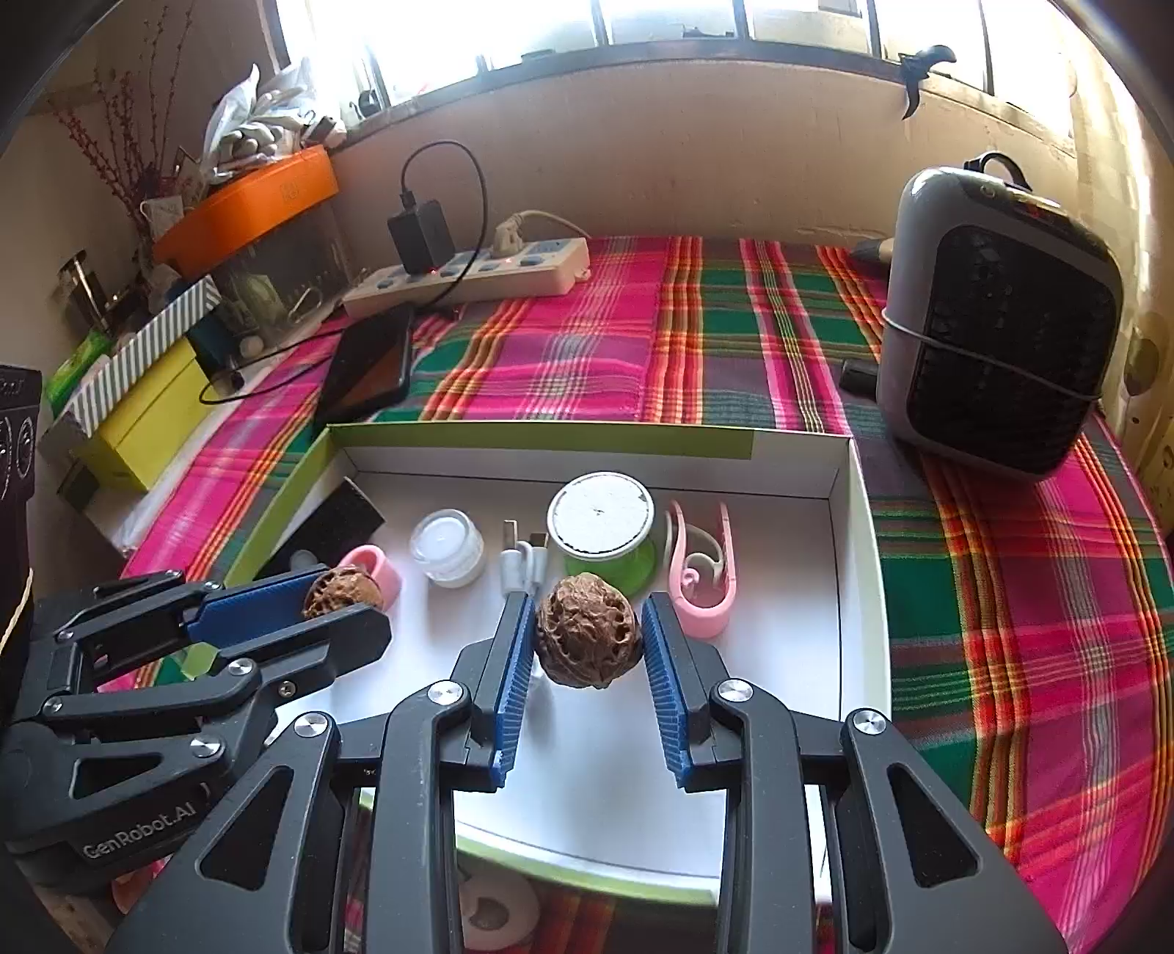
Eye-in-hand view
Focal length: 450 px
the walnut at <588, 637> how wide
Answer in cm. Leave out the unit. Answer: 2.7
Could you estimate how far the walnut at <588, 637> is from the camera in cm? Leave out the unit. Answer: 10.4
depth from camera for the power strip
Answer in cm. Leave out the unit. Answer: 32.1
